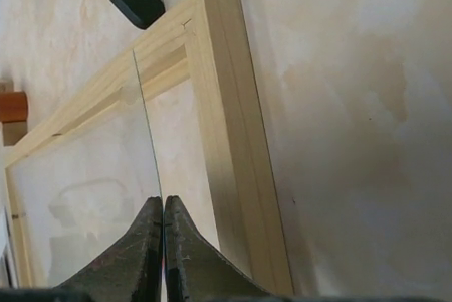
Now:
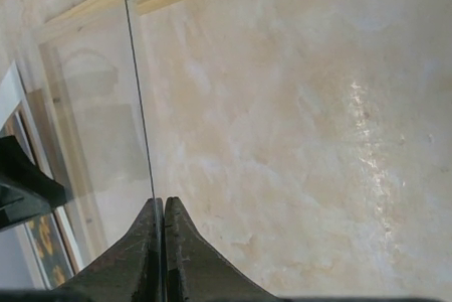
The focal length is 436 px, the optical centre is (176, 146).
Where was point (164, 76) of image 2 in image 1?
[78, 209]
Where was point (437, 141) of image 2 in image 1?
hidden
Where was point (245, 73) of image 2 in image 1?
[116, 201]
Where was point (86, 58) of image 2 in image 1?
[39, 199]
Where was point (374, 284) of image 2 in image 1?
out of view
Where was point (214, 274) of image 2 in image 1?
on the gripper
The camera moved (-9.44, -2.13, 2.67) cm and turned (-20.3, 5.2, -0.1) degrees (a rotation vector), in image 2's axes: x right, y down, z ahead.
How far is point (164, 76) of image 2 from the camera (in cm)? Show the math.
Match in image 1: (78, 209)
Lens distortion: small
With the camera's turn undone = (78, 209) rotated by (20.3, -5.2, 0.1) degrees = (34, 52)
Disparity in x = 34 - 164 = -130 px
Pixels from centre = 34 - 176 = -142 px
Depth = (focal length · move right - pixels from centre · move ahead) / disparity = (436 · (-9.44) - (-142) · 2.67) / (-130) = (-4115.84 - (-379.14)) / (-130) = -3736.7 / (-130) = 28.7 cm
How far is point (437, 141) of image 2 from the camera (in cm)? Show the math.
Match in image 1: hidden, so can't triangulate
Depth ≈ 15.3 cm
